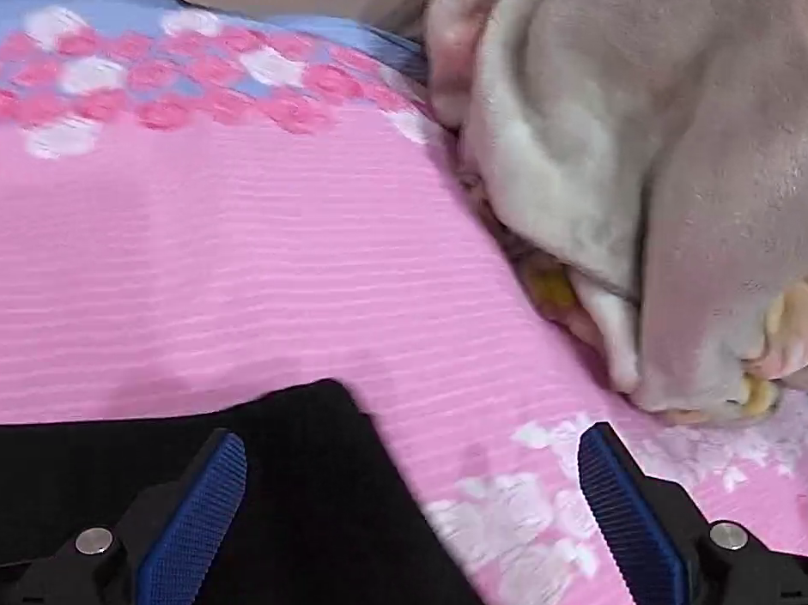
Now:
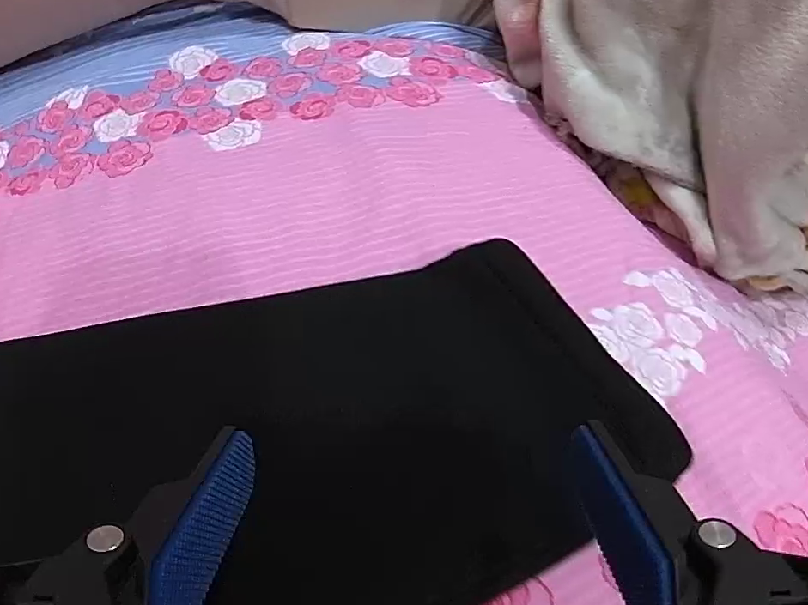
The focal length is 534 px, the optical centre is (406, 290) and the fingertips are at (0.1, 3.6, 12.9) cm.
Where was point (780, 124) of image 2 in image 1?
[765, 253]
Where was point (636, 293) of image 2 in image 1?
[526, 458]
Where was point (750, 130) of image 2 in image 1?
[722, 250]
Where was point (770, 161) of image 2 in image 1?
[740, 294]
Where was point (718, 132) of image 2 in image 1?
[677, 240]
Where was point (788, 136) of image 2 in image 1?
[772, 268]
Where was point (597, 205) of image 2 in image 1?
[499, 313]
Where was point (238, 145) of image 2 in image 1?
[62, 153]
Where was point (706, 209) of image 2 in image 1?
[636, 325]
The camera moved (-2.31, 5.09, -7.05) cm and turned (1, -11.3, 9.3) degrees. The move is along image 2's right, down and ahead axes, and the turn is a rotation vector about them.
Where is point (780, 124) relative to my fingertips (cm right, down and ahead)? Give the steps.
Match in image 1: (765, 253)
Lens distortion: too large to triangulate
Depth by eye ~ 22.5 cm
Right of the camera ~ 20.2 cm
Down from the camera ~ -9.0 cm
Offset = (right, down, depth) - fingertips = (20.2, -9.0, 22.5) - (0.1, 3.6, 12.9) = (20.1, -12.6, 9.6) cm
Between the fingers? no
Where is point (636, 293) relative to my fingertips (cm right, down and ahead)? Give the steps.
Match in image 1: (526, 458)
Lens distortion: small
Without the rotation = (526, 458) rotated by (-1, 11.3, -9.3) degrees = (673, 449)
Disparity in y = 449 - 293 = 156 px
Pixels from centre = 449 - 290 = 159 px
Depth = (focal length * move down - pixels from centre * move ahead) / disparity = (534 * 5.09 - 159 * (-7.05)) / 156 = (2718.06 - (-1120.95)) / 156 = 3839.01 / 156 = 24.6 cm
Right of the camera ~ 11.4 cm
Down from the camera ~ 0.2 cm
Offset = (right, down, depth) - fingertips = (11.4, 0.2, 24.6) - (0.1, 3.6, 12.9) = (11.3, -3.4, 11.7) cm
Between the fingers? no
